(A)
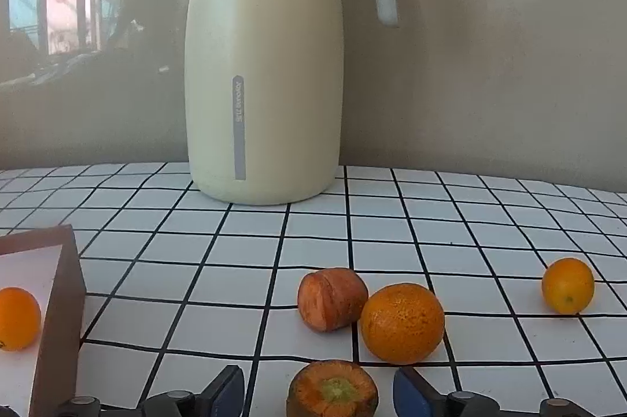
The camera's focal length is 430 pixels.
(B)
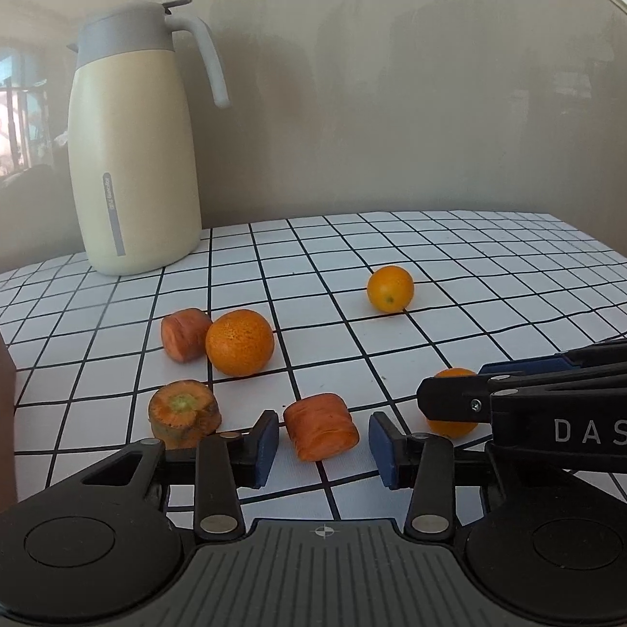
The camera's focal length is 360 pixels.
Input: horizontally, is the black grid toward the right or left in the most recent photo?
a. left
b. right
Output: b
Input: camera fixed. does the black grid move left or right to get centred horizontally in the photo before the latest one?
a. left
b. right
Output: b
